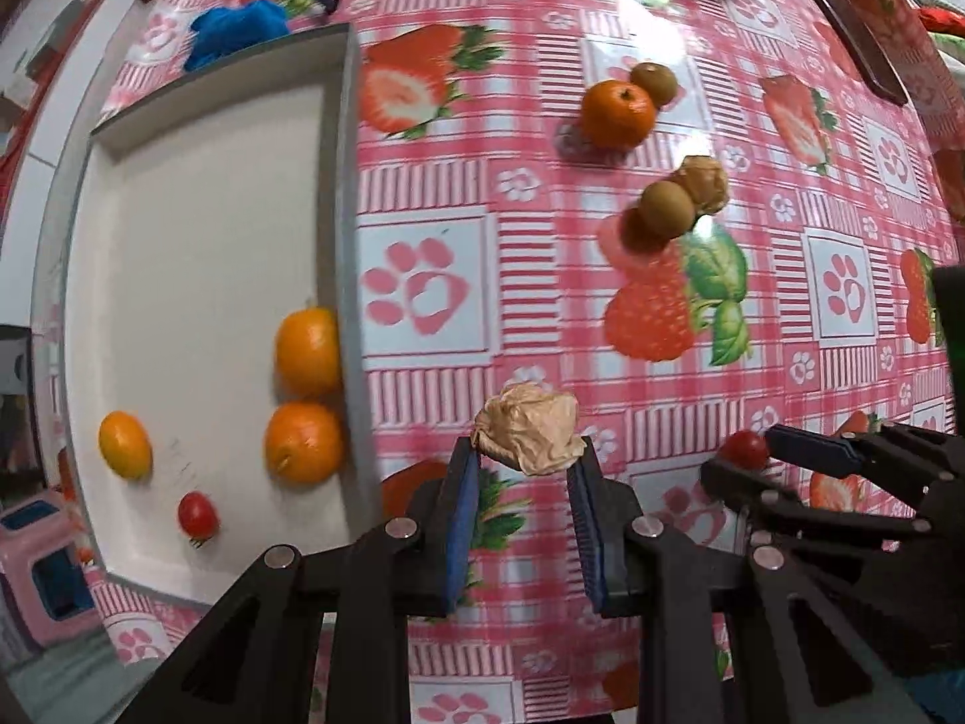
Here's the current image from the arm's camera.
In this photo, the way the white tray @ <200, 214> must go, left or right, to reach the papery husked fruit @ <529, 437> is right.
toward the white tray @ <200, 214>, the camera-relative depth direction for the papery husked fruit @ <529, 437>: farther
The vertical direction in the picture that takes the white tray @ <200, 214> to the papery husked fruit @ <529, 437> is down.
